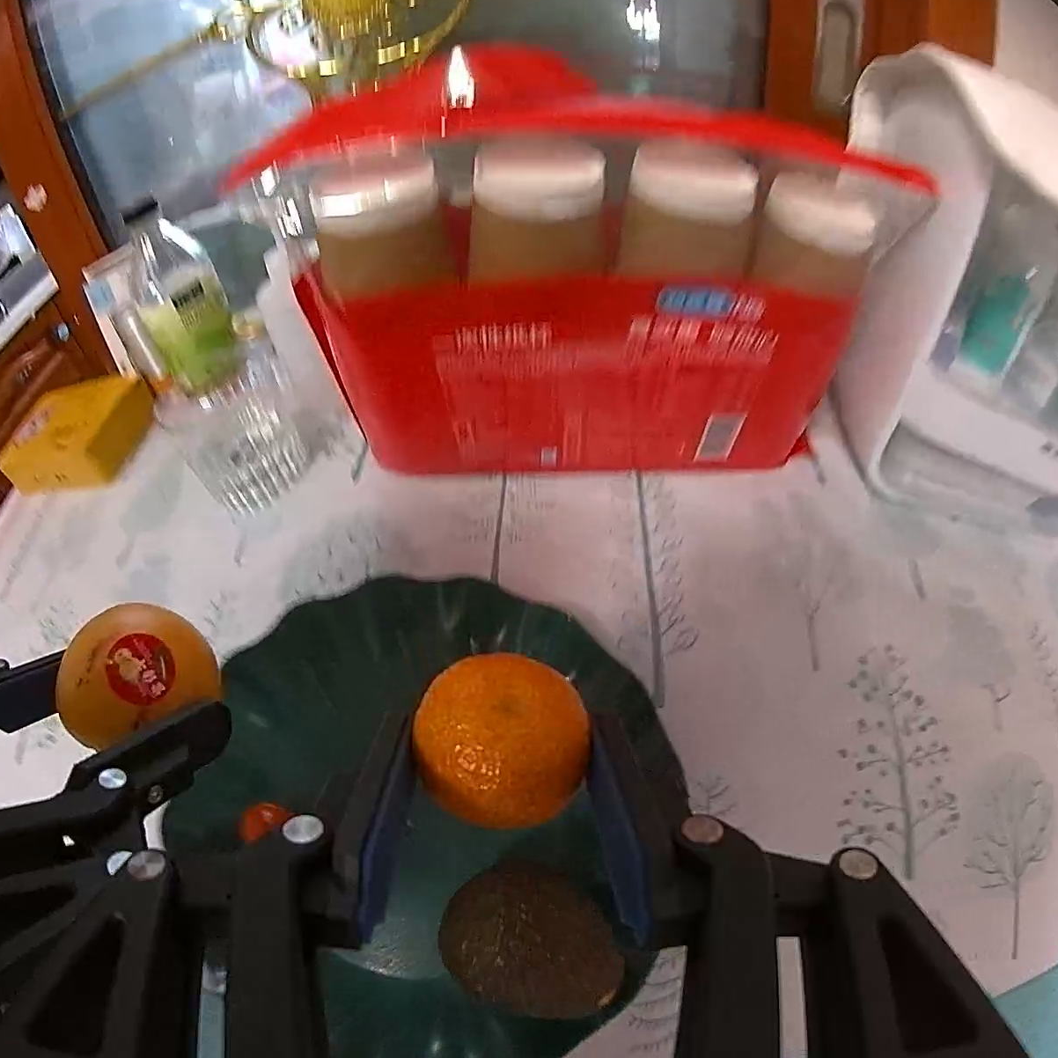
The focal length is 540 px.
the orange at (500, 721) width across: 1.5 inches
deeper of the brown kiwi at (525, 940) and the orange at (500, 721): the brown kiwi
